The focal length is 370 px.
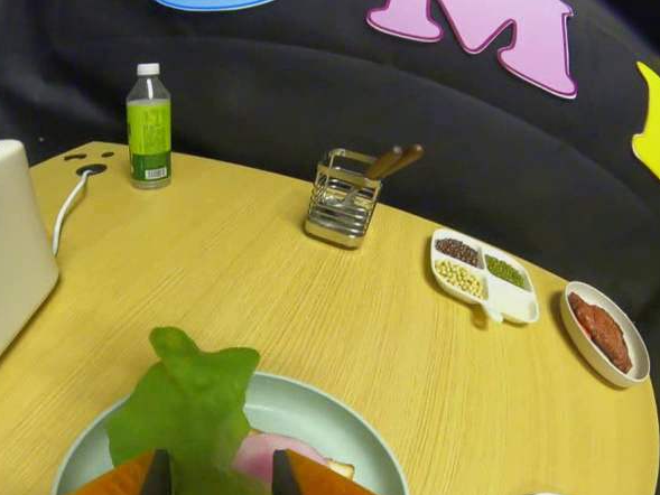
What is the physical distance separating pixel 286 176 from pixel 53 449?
0.576m

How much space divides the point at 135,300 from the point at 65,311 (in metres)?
0.067

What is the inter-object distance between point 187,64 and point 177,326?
0.561 m

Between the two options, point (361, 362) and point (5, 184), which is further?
point (361, 362)

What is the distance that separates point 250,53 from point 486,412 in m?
0.657

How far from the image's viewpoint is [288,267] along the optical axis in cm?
39.2

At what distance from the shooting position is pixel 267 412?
0.208 meters

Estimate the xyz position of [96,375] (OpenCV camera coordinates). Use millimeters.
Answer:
(-168, 105, 213)

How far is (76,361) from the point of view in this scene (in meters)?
0.219

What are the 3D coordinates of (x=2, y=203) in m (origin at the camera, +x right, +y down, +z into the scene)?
(-0.211, -0.047, 0.174)

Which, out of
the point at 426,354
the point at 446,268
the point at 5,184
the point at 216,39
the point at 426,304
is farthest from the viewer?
the point at 216,39

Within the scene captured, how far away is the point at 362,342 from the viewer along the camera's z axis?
0.316 m

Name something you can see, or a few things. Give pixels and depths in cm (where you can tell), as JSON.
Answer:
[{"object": "pale green plate", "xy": [366, 441], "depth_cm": 20.0}, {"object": "round wooden table", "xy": [232, 271], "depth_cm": 36.4}, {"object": "green-labelled bottle", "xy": [150, 128], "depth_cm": 44.2}, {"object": "wire utensil holder", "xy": [343, 196]}, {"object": "lettuce leaf", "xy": [193, 418]}]

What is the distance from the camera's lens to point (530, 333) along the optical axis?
0.391 meters

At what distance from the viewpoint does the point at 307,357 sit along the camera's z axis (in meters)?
0.285

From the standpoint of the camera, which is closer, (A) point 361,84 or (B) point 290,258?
(B) point 290,258

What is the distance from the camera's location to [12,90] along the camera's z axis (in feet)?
1.775

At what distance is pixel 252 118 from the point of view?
0.609 m
